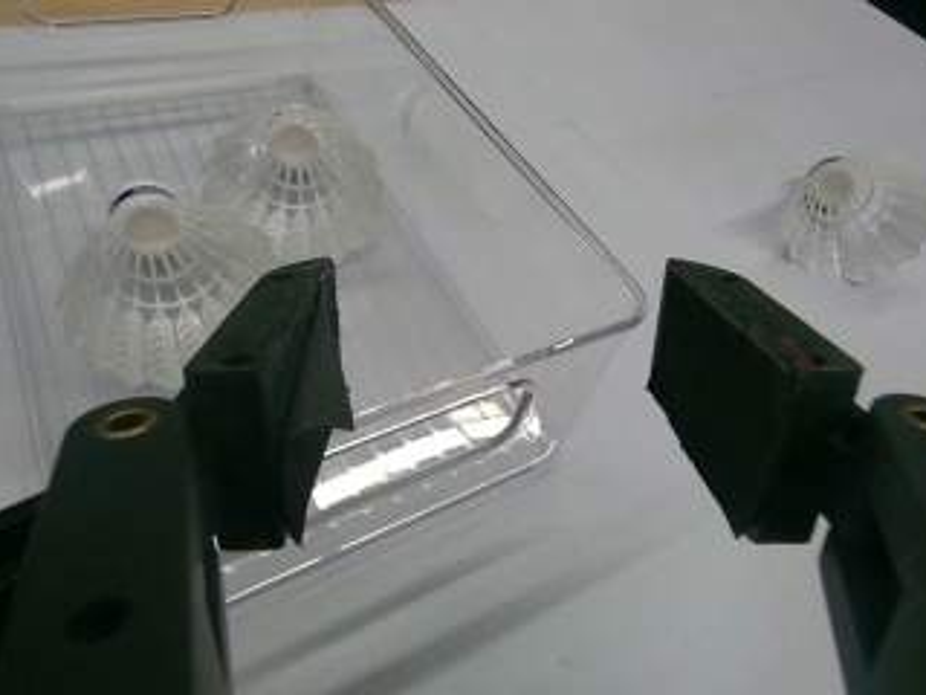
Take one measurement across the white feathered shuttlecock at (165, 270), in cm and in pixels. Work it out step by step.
Physical size ≈ 7.0 cm
Edges: (92, 361), (216, 208)
Size in pixels = √((216 − 92)² + (361 − 208)²) = 197 px
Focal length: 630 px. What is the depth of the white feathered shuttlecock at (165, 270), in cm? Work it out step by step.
Distance from the camera = focal length × physical size ÷ size in pixels = 630 × 7.0 ÷ 197 = 22.4 cm
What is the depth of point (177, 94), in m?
0.31
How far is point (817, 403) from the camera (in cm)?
7.8
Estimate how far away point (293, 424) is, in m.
0.09
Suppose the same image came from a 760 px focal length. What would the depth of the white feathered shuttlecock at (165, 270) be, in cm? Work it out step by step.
Distance from the camera = focal length × physical size ÷ size in pixels = 760 × 7.0 ÷ 197 = 27.0 cm
